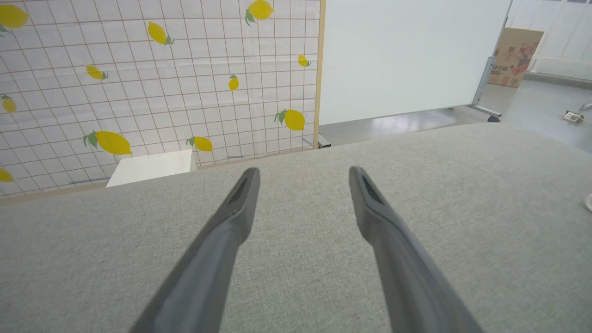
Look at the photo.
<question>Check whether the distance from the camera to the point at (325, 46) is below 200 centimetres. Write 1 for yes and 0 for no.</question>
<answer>1</answer>
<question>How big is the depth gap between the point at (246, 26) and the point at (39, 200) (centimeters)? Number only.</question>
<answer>38.8</answer>
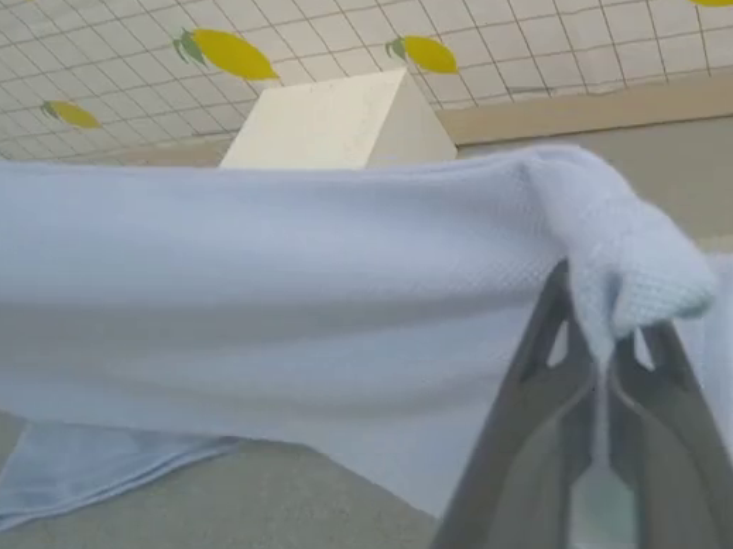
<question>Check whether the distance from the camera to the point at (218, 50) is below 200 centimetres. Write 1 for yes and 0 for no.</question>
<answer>1</answer>
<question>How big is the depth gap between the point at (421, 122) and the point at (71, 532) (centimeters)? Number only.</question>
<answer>53.9</answer>
